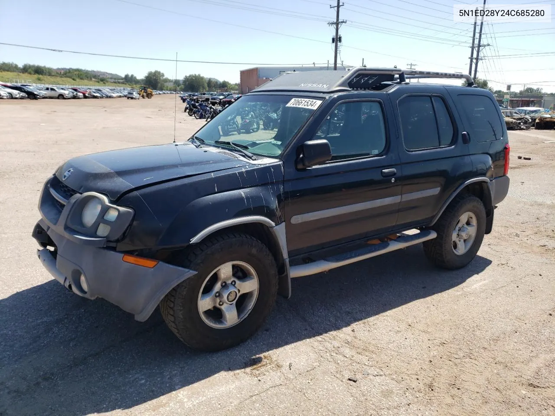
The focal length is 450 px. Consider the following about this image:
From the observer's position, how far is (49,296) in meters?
4.07

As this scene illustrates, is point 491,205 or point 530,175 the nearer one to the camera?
point 491,205

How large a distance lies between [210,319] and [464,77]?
14.1ft

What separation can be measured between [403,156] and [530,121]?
120ft

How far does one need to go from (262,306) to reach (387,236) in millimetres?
1745

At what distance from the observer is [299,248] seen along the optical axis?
381 centimetres

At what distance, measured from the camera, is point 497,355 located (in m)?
3.49

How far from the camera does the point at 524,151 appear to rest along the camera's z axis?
18.2 meters

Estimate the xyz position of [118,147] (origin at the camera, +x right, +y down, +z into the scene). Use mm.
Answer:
(-4992, -1914, 14148)

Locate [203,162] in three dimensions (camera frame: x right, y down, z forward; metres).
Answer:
(-0.58, -0.35, 3.51)

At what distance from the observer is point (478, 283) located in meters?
4.87

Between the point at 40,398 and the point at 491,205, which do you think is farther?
the point at 491,205

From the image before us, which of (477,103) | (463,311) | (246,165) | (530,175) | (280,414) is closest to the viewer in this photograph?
(280,414)

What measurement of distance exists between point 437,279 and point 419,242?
1.94 ft

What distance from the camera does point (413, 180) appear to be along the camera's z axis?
445cm

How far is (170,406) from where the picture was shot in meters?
2.77

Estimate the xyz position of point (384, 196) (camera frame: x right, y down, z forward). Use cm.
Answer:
(101, -11, 424)

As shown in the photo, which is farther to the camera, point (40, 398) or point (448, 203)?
point (448, 203)

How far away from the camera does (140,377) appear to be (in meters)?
3.04

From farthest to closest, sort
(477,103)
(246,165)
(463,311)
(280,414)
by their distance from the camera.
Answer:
(477,103) > (463,311) > (246,165) > (280,414)

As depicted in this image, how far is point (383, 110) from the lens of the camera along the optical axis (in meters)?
4.32

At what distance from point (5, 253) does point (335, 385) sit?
157 inches

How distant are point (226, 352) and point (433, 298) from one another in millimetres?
2233
